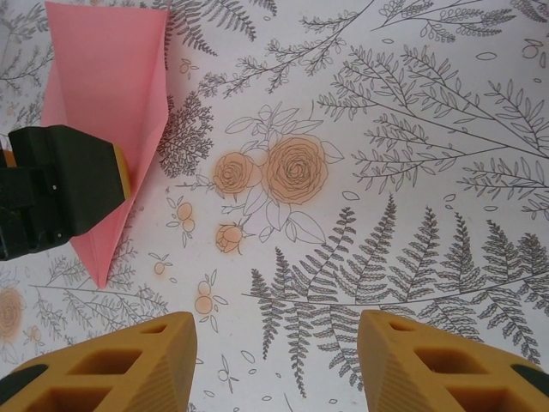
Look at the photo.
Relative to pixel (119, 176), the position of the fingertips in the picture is lower.
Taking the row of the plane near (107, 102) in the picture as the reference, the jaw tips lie below it.
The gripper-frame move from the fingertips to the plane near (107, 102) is 12 cm to the left, 3 cm up and 18 cm forward.
